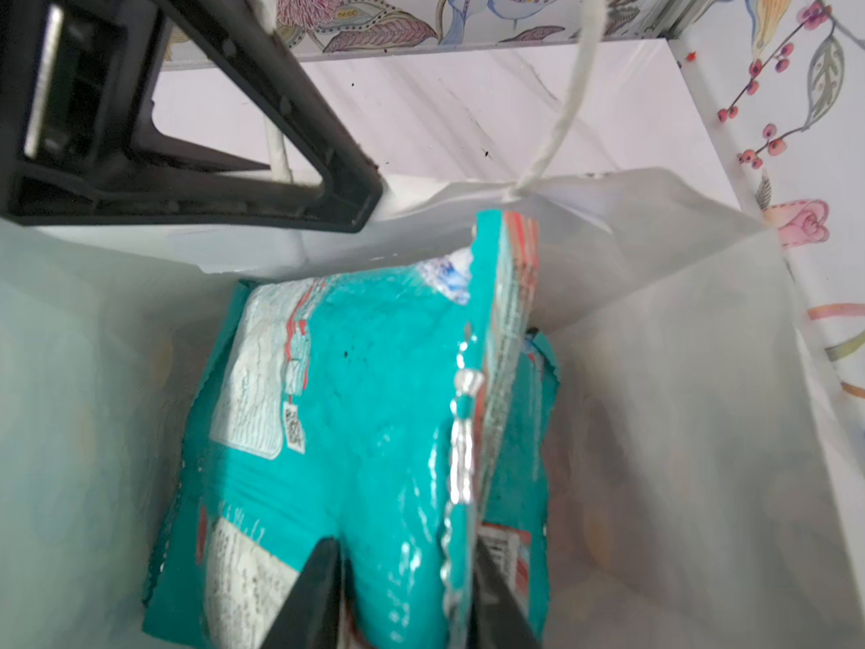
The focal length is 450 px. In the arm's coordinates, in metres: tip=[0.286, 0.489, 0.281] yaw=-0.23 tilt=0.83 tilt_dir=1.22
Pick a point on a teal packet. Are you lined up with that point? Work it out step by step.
Teal packet: at (381, 410)
Where the gripper would land, going straight down: (390, 559)
Error right in the picture ≈ -0.003 m
Error up in the picture ≈ 0.027 m
Picture right, in the arm's axes = (cos(yaw), sin(yaw)) = (cos(-0.23), sin(-0.23)) = (0.974, -0.228)
Picture up, in the arm's axes = (-sin(yaw), cos(yaw)) = (0.228, 0.974)
Move = error right * picture right + error up * picture up = -0.003 * (0.974, -0.228) + 0.027 * (0.228, 0.974) = (0.003, 0.027) m
Target = tip + move = (0.286, 0.489) + (0.003, 0.027) = (0.289, 0.516) m
Length of the move = sqrt(0.003^2 + 0.027^2) = 0.027 m
Lined up (within 0.02 m)? 0.027 >= 0.02, so no
